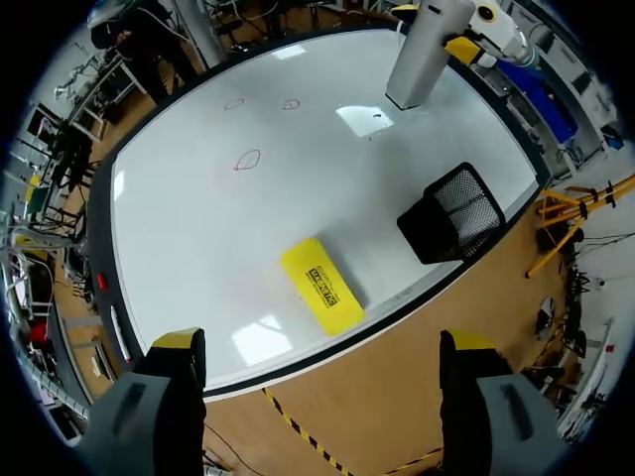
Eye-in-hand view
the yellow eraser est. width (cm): 5
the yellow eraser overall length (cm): 11
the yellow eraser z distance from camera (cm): 23
